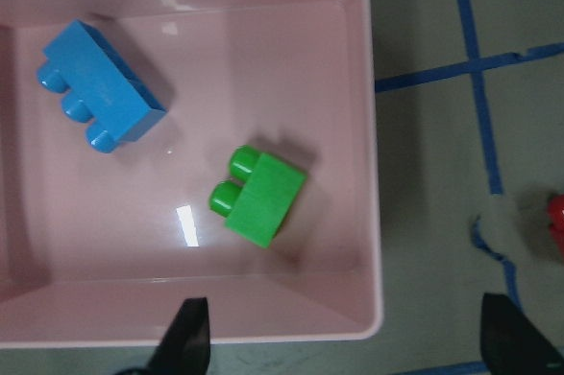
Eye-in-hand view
To aim at the block @ (84, 65), must I shift up or down in what my camera sees?
=> Up in the wrist-cam view.
How far ahead of the fingertips, along the gripper's axis, is the block @ (84, 65)?
=> 0.192 m or so.
Looking at the gripper, is the block @ (84, 65) off to its left or its right?
=> Left!
